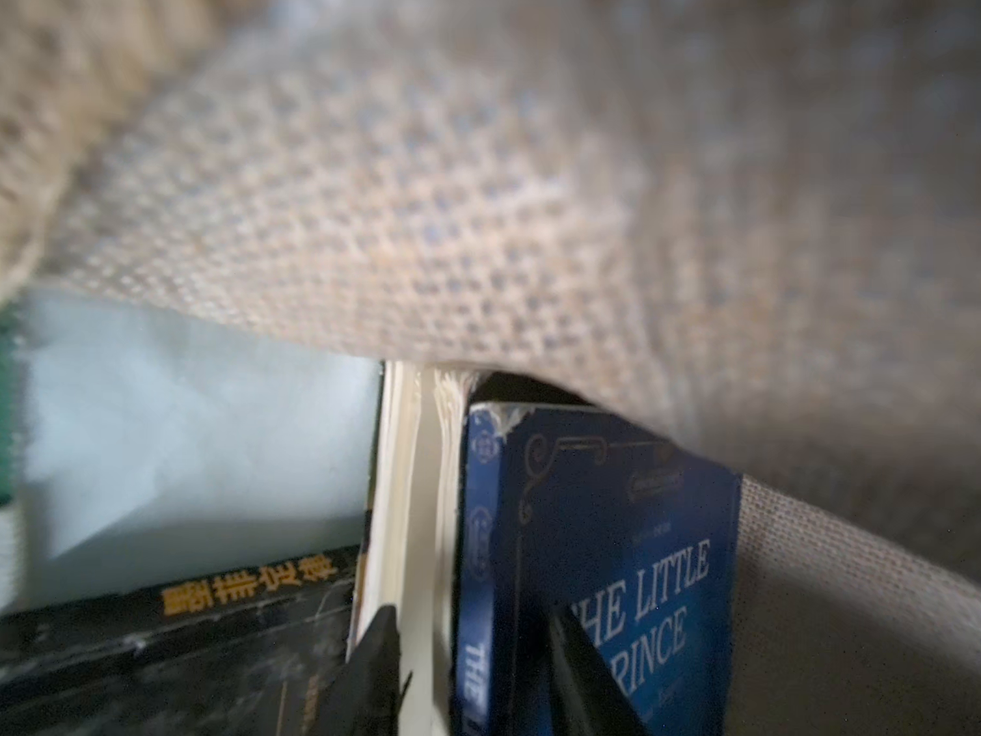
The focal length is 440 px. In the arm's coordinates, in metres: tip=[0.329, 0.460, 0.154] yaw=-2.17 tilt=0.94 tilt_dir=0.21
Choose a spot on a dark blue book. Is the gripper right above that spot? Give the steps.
Dark blue book: at (600, 517)
Where the gripper would land: (460, 615)
Error right in the image ~ 0.020 m
Error up in the image ~ 0.019 m
Image right, in the arm's axes = (cos(yaw), sin(yaw)) = (cos(-2.17), sin(-2.17)) = (-0.564, -0.826)
Image up, in the arm's axes = (-sin(yaw), cos(yaw)) = (0.826, -0.564)
Move = error right * image right + error up * image up = 0.020 * (-0.564, -0.826) + 0.019 * (0.826, -0.564) = (0.004, -0.027) m
New position = tip + move = (0.329, 0.460) + (0.004, -0.027) = (0.333, 0.433) m
Length of the move = sqrt(0.004**2 + (-0.027)**2) = 0.027 m
Lined up (within 0.02 m)? 0.027 >= 0.02, so no
